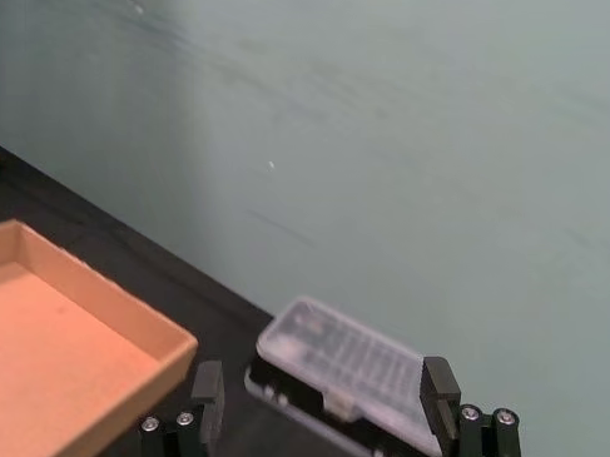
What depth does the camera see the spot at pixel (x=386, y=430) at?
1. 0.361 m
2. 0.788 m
1
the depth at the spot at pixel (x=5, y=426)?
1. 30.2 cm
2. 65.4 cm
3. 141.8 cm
1
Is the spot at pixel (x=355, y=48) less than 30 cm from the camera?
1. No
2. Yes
1
